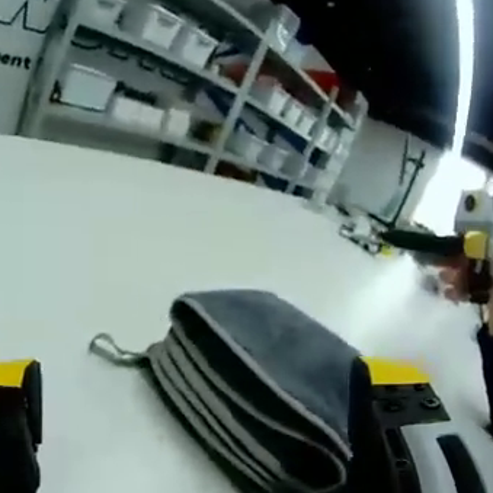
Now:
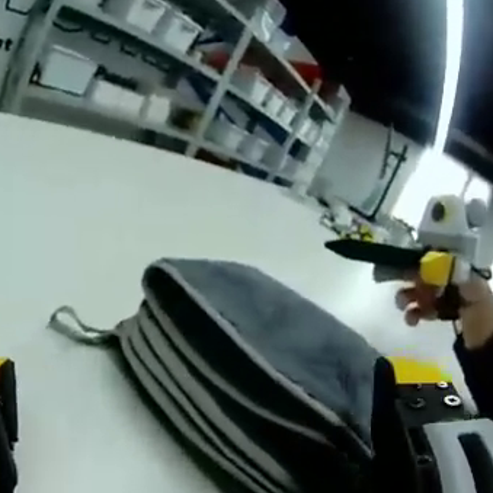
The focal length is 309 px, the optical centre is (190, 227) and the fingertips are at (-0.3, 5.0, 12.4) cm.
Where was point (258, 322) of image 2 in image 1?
[267, 345]
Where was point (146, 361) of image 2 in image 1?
[174, 380]
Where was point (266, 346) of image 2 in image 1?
[274, 367]
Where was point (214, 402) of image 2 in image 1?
[232, 416]
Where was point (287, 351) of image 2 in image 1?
[291, 370]
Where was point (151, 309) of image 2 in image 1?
[178, 336]
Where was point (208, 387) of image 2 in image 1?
[227, 403]
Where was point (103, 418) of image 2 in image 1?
[134, 430]
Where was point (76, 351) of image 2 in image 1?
[112, 371]
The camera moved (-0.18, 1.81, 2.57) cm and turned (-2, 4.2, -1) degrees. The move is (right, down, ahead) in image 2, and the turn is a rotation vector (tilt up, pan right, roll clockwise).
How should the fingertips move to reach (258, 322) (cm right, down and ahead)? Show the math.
In image 1: (267, 345)
Lens distortion: too large to triangulate
Estimated depth ≈ 16.5 cm
Right of the camera ≈ 3.8 cm
Down from the camera ≈ 5.3 cm
Offset = (right, down, depth) - fingertips = (3.8, 5.3, 16.5) - (-0.3, 5.0, 12.4) = (4.1, 0.3, 4.1) cm
Is that point where the fingertips would close? no
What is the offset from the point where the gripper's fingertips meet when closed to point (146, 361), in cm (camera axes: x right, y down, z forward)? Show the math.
In image 1: (174, 380)
Lens distortion: too large to triangulate
Estimated depth ≈ 16.3 cm
Right of the camera ≈ -2.5 cm
Down from the camera ≈ 7.6 cm
Offset = (right, down, depth) - fingertips = (-2.5, 7.6, 16.3) - (-0.3, 5.0, 12.4) = (-2.2, 2.6, 3.9) cm
Is that point where the fingertips would close? no
